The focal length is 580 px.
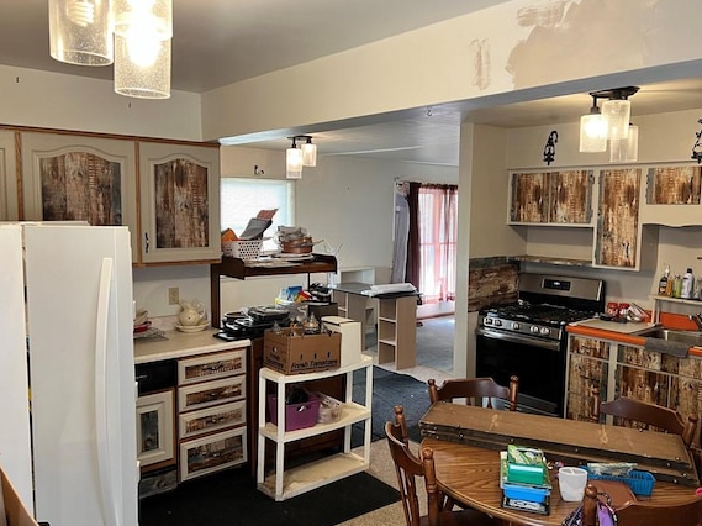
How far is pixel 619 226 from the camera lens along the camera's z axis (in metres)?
4.27

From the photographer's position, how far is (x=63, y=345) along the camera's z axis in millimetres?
2189

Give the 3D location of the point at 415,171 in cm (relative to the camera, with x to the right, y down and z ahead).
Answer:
(94, -135, 850)

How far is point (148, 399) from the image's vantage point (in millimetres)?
3186

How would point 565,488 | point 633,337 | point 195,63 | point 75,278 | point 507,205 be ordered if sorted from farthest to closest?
point 507,205 > point 633,337 > point 195,63 > point 75,278 > point 565,488

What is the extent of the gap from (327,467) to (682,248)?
2.95 m

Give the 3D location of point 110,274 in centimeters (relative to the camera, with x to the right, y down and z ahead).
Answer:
(-94, 5, 226)

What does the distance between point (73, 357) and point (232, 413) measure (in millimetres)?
1463

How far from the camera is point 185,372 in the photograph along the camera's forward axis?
3.31m

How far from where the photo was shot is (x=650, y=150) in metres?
4.04

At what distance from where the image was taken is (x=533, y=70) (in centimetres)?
195

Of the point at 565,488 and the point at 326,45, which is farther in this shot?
the point at 326,45

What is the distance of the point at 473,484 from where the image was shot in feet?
6.41

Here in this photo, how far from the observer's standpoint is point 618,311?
4430mm

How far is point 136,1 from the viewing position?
1246 mm

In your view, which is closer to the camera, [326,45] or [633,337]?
[326,45]

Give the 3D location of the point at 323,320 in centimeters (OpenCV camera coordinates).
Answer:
(-17, 37, 371)

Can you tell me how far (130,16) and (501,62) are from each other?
1.28 metres

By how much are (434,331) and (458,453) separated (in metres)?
5.89

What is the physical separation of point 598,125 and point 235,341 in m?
2.32

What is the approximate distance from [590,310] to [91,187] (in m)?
3.75

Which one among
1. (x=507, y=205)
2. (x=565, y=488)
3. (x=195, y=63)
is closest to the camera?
(x=565, y=488)

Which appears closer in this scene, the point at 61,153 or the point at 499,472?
the point at 499,472
